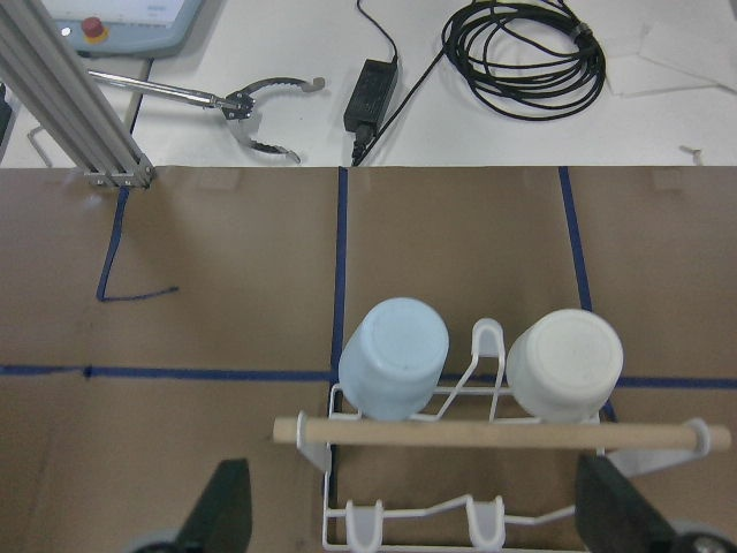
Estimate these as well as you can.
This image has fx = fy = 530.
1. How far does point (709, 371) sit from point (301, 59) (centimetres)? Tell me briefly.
63.4 centimeters
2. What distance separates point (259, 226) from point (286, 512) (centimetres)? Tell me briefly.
About 27.8 centimeters.
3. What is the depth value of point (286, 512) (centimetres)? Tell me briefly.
Roughly 44.3 centimeters.
